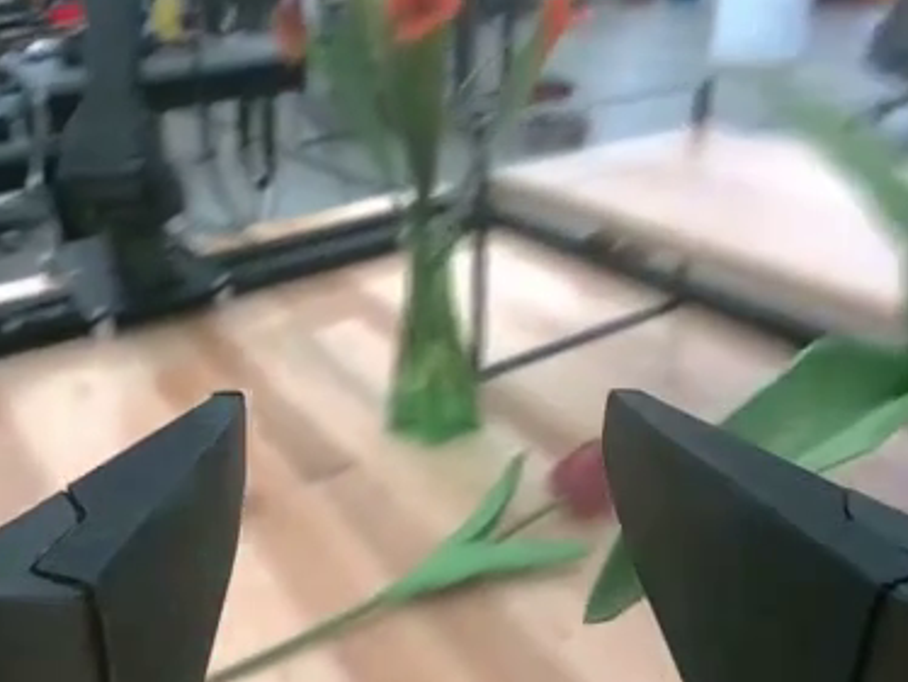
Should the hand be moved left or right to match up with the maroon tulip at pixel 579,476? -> Right.
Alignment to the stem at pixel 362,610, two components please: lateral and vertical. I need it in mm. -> 6 mm left, 216 mm down.
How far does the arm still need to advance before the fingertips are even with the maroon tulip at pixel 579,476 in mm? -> 252 mm.
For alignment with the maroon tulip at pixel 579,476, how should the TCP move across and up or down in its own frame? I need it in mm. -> 107 mm right, 181 mm down.
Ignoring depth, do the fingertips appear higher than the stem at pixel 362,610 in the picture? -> Yes.
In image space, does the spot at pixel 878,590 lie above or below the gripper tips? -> Below.
